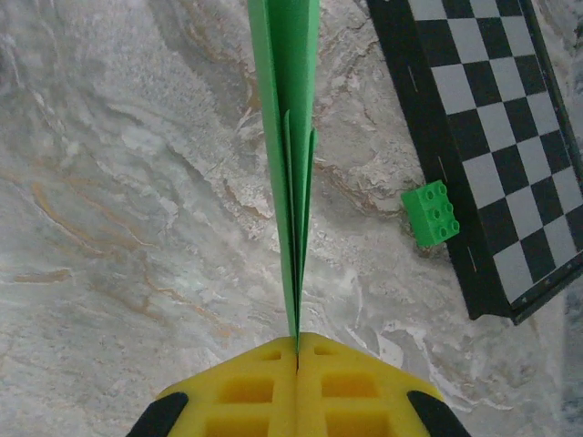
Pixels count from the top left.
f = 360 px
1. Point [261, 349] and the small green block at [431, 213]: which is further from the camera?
The small green block at [431, 213].
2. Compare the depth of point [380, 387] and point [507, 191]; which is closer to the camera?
Point [380, 387].
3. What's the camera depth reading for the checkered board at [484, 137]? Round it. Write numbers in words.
Thirty centimetres.
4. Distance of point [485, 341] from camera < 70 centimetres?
Yes.
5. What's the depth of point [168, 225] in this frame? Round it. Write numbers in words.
Twenty-two centimetres.
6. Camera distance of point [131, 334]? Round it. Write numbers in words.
Twenty centimetres.
